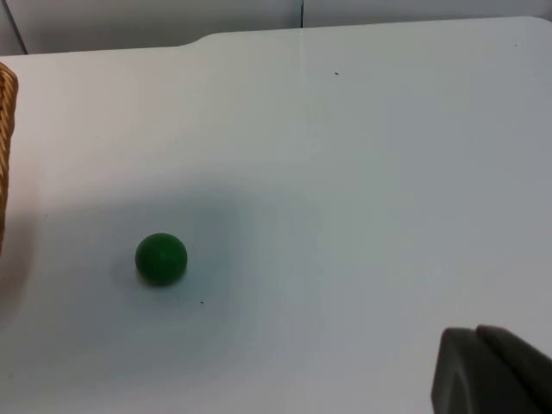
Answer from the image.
1. Camera-to-green ball range?
(a) 431.0 cm
(b) 202.0 cm
(c) 94.7 cm
(d) 44.4 cm
d
2. I'm curious how wide the green ball is.
(a) 8.1 cm
(b) 4.2 cm
(c) 2.2 cm
b
